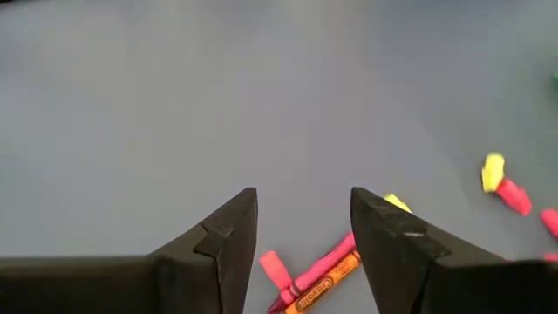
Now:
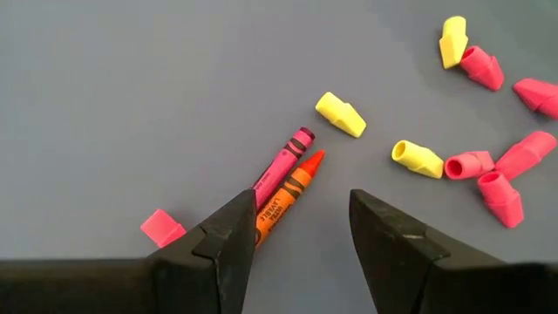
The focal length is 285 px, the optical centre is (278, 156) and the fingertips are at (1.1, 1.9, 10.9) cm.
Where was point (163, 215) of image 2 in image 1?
[274, 255]
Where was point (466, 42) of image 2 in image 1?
[501, 176]
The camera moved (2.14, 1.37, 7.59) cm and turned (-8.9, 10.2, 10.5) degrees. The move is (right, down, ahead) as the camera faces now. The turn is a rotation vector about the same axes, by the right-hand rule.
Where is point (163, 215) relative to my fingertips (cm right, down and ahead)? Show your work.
Same point in image 1: (274, 255)
Lens distortion: small
With the camera's turn undone = (274, 255) rotated by (8.9, -10.2, -10.5) degrees = (238, 212)
Shift in x = 238 − 163 = 75 px
Pixels from centre = 238 − 278 = -40 px
Depth = (focal length × move right − pixels from centre × move ahead) ÷ shift = (285 × 2.14 − (-40) × 7.59) ÷ 75 = (609.9 − (-303.6)) ÷ 75 = 913.5 ÷ 75 = 12.2 cm
Right of the camera = (x − centre x) × depth ÷ focal length = (163 − 278) × 12.2 ÷ 285 = -4.9 cm
Down from the camera = (y − centre y) × depth ÷ focal length = (215 − 156) × 12.2 ÷ 285 = 2.5 cm
Offset = (right, down, depth) − fingertips = (-4.9, 2.5, 12.2) − (1.1, 1.9, 10.9) = (-6.0, 0.6, 1.3) cm
Between the fingers? no
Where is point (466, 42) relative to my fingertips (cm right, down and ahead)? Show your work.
Same point in image 1: (501, 176)
Lens distortion: small
With the camera's turn undone = (501, 176) rotated by (8.9, -10.2, -10.5) degrees = (427, 99)
Shift in y = 99 − 42 = 57 px
Pixels from centre = 99 − 156 = -57 px
Depth = (focal length × move down − pixels from centre × move ahead) ÷ shift = (285 × 1.37 − (-57) × 7.59) ÷ 57 = (390.45 − (-432.63)) ÷ 57 = 823.08 ÷ 57 = 14.4 cm
Right of the camera = (x − centre x) × depth ÷ focal length = (466 − 278) × 14.4 ÷ 285 = 9.5 cm
Down from the camera = (y − centre y) × depth ÷ focal length = (42 − 156) × 14.4 ÷ 285 = -5.8 cm
Offset = (right, down, depth) − fingertips = (9.5, -5.8, 14.4) − (1.1, 1.9, 10.9) = (8.4, -7.7, 3.5) cm
Between the fingers? no
